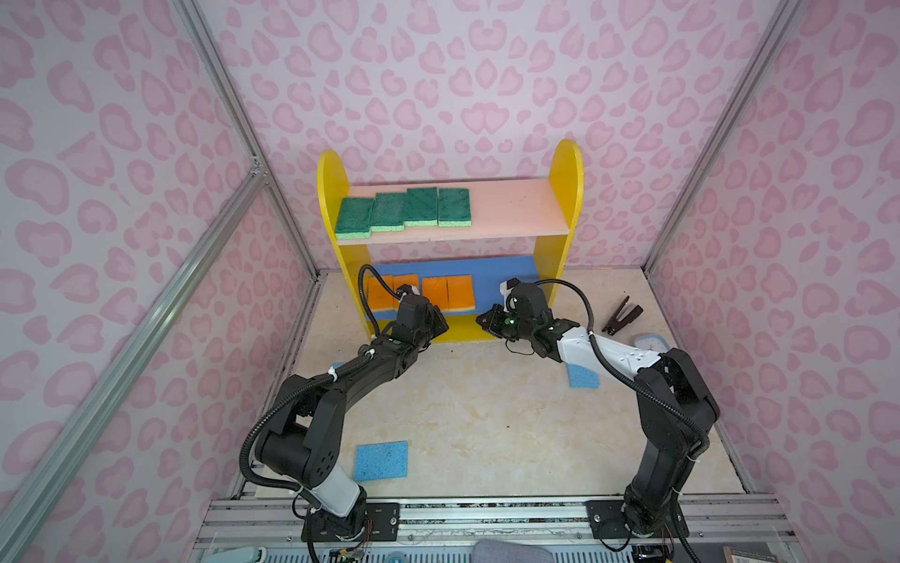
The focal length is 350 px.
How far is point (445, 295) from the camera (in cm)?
95.5
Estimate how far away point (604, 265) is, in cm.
126.1
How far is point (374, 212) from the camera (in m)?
0.752
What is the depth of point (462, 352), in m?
1.023
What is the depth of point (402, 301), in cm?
70.7
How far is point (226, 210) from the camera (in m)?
0.812
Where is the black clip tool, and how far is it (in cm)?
(615, 324), 105.0 cm
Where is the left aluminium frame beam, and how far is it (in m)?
(237, 205), 0.826 m
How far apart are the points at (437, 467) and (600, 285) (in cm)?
78.7
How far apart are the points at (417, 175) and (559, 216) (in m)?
0.440
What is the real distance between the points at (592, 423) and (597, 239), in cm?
60.4
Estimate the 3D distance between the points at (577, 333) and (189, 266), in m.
0.768
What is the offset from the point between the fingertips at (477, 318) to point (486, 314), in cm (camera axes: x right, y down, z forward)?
2.2, -1.3, -3.3
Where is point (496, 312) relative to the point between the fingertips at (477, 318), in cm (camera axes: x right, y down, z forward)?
3.9, -2.1, -10.2
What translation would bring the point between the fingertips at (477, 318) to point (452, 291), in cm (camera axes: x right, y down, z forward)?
-6.7, -7.2, 5.7
